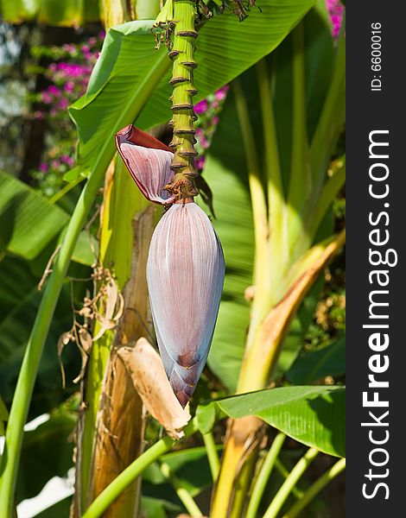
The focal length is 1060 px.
From the viewpoint of this photo, the dry curled leaf at pixel (155, 387) is 140 cm away.
Ranking the point at (60, 373) and the point at (261, 371) by depth, the farther comes out as the point at (60, 373).
Looking through the camera, the point at (270, 297) is about 179 cm away.
The distance between the lens and the point at (298, 192) is 188 cm.
The direct distance between the dry curled leaf at pixel (155, 387) and the point at (60, 373) works out to 71 cm.
The straight-line distance between the point at (261, 371) and the point at (298, 192) is 34 cm.
